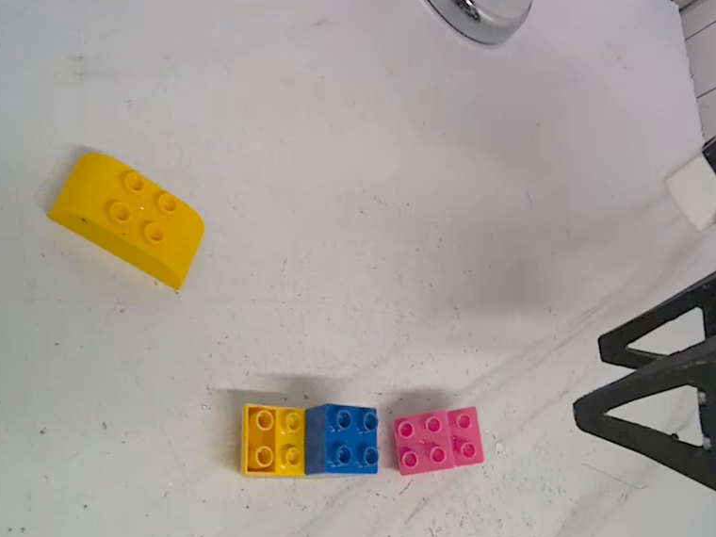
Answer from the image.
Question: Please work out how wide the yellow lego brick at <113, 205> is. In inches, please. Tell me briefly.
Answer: That'd be about 1.4 in.

